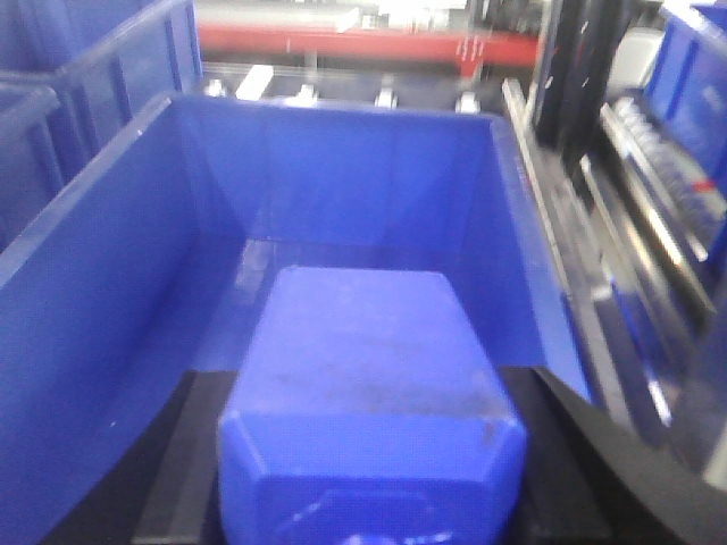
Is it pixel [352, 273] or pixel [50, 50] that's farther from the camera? pixel [50, 50]
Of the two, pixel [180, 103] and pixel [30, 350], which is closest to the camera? pixel [30, 350]
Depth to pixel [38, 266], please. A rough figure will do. 371 millimeters
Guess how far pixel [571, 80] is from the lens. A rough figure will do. 842 millimeters
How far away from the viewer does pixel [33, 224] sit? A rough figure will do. 387 millimeters
